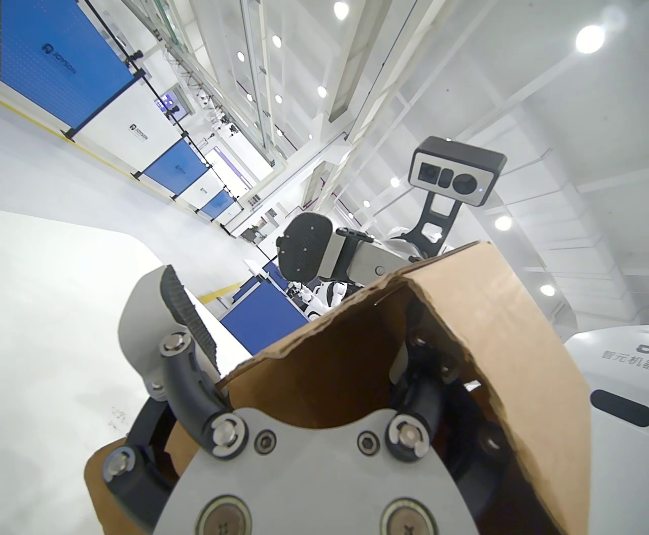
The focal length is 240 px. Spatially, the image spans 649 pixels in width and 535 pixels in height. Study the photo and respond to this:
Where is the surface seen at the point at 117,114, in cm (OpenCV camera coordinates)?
(-239.2, -192.1, 273.8)

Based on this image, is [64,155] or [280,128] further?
[280,128]

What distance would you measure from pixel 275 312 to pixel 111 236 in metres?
0.797

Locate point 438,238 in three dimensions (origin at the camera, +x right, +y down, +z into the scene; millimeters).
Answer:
(131, -38, 257)

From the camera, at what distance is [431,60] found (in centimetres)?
321.7

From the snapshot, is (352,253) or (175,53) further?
(175,53)

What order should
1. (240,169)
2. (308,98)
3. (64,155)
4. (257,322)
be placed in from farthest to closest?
(240,169) → (308,98) → (64,155) → (257,322)

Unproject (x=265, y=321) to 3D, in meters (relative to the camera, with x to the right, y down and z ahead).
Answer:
(-0.248, 0.239, 1.204)

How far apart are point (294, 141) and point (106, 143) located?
15.794 ft

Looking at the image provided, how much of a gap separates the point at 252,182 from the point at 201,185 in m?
1.765

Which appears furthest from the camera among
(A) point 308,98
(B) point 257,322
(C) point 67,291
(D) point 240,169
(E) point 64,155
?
(D) point 240,169

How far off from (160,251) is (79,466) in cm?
288.0

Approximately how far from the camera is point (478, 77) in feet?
9.751

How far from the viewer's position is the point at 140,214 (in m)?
2.839

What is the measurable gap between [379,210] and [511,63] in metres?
4.207

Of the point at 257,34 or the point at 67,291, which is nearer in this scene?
the point at 67,291

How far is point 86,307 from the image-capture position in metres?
0.309

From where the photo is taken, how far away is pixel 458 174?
185 mm

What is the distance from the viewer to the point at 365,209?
7.079 metres

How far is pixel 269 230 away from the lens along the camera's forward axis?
657.1 cm

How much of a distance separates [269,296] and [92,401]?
0.976 meters

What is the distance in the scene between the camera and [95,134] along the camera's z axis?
8.931 ft

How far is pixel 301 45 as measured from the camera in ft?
13.418
